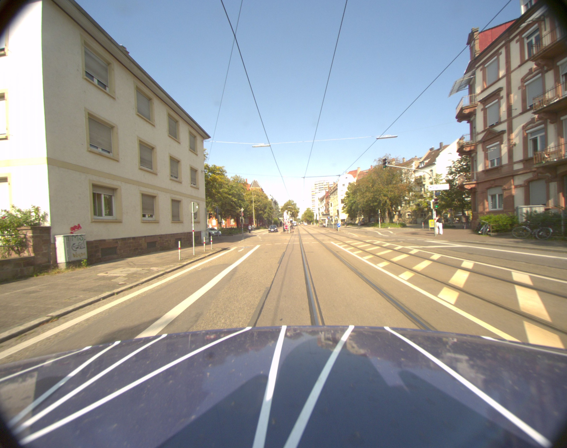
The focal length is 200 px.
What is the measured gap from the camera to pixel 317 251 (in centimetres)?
1128

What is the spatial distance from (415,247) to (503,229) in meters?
7.94

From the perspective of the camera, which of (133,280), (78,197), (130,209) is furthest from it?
(130,209)

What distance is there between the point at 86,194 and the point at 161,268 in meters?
4.39

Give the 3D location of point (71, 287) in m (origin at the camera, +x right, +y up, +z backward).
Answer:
(-6.25, -1.79, -5.84)

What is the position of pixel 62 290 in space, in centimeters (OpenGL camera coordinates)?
(-622, -180, -558)

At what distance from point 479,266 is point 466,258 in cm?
171

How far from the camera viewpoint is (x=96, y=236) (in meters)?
8.61

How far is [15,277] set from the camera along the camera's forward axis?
19.9ft

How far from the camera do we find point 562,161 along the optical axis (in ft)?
39.8

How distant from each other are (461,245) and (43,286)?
18.3 meters

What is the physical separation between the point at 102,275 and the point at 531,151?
89.0 ft

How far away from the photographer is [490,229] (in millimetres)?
13722

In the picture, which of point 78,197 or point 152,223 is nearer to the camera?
point 78,197

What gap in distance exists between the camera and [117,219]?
970cm

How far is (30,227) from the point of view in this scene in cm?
693

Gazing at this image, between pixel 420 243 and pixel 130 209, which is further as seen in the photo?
pixel 420 243

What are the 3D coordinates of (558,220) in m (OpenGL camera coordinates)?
(13.87, 0.30, -10.07)

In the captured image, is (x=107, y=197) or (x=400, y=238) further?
(x=400, y=238)

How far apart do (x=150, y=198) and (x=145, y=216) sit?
121 cm

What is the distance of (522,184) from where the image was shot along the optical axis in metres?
15.4

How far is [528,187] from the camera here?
49.3 ft

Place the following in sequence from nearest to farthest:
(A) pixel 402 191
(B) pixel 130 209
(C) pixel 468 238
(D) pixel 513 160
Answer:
(B) pixel 130 209 → (C) pixel 468 238 → (D) pixel 513 160 → (A) pixel 402 191
